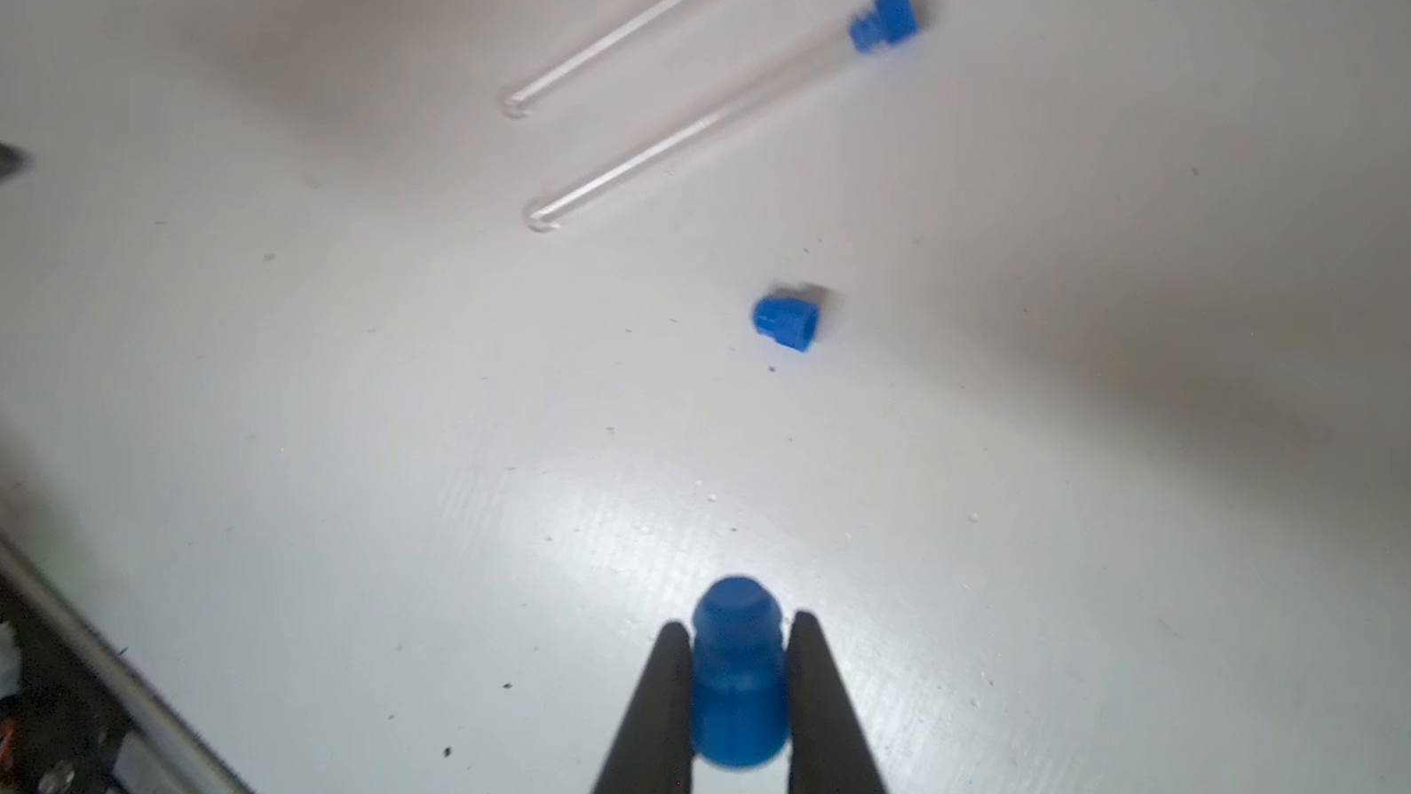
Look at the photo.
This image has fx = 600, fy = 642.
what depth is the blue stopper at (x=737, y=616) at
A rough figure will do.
about 9 cm
